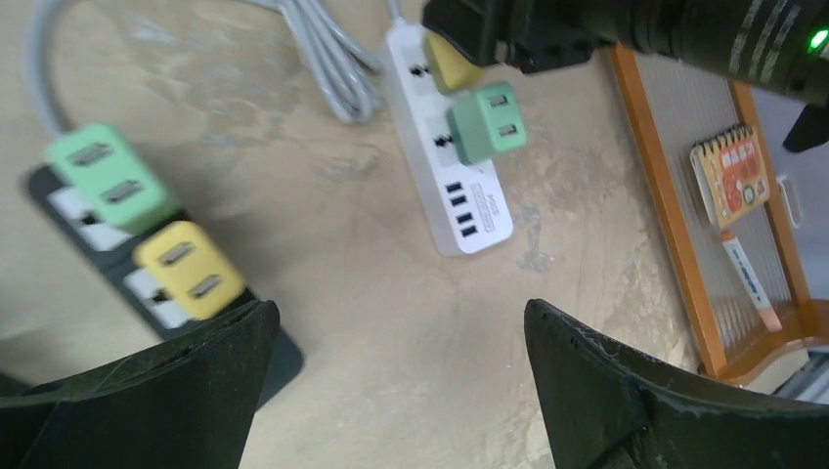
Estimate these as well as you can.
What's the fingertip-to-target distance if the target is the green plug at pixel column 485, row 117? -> 142 millimetres.
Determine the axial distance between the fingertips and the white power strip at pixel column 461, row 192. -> 134 millimetres.
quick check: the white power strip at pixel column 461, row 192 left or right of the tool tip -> Right.
